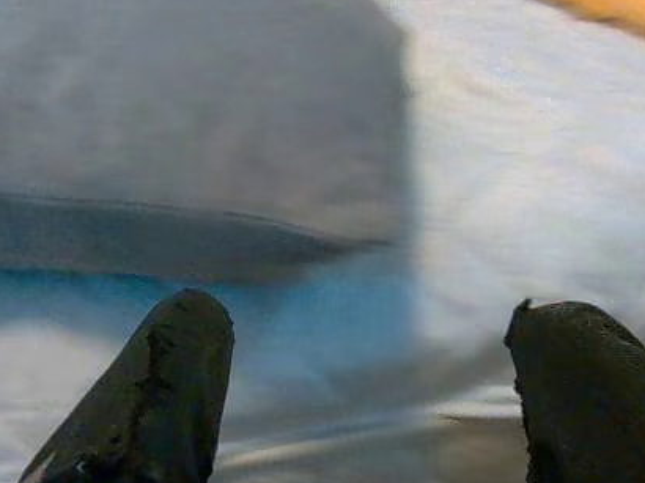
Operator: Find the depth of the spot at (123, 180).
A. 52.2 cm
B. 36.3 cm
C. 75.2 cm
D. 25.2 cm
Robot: D
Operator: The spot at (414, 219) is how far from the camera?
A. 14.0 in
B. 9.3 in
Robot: A
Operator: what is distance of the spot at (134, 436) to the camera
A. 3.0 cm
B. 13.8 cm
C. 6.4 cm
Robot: C
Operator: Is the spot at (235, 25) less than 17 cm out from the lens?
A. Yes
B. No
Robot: B
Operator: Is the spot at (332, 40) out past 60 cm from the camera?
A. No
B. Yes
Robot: A
